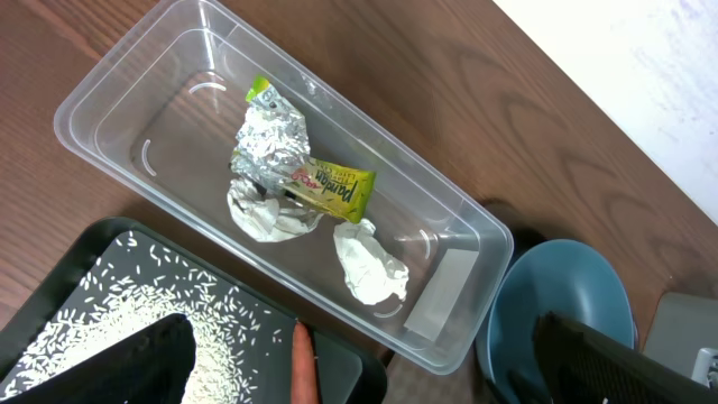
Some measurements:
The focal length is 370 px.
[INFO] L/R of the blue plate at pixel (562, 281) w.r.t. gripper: right
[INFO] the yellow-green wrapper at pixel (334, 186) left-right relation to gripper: left
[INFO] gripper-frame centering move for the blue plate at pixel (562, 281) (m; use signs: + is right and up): (0.241, -0.203)
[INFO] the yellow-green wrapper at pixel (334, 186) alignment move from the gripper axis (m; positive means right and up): (-0.023, -0.057)
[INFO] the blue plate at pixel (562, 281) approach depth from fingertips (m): 0.278
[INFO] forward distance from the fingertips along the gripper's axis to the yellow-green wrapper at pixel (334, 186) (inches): 8.8
